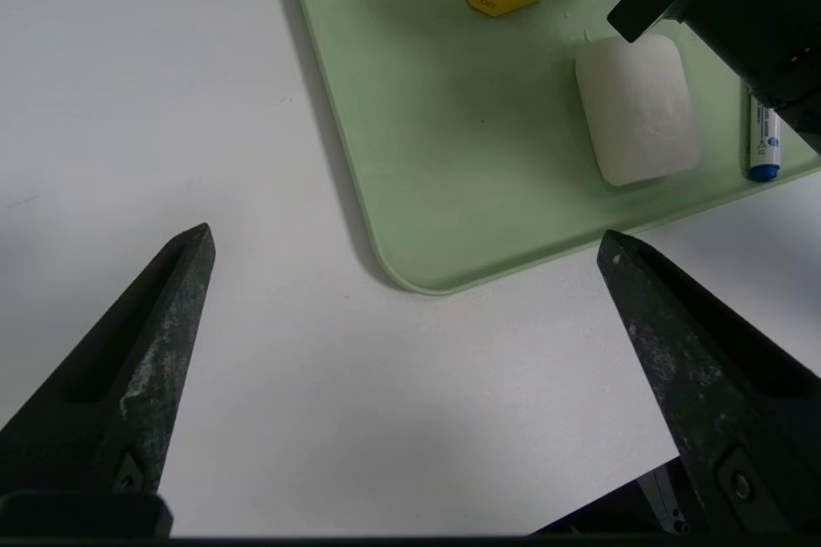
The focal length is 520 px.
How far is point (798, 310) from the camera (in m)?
0.357
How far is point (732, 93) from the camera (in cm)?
35.6
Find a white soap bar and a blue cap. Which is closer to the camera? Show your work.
White soap bar: pixel (637, 110), depth ~ 29.4 cm
Blue cap: pixel (764, 173), depth ~ 34.3 cm
Depths: 29.4 < 34.3
Answer: white soap bar
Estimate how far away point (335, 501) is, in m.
0.252
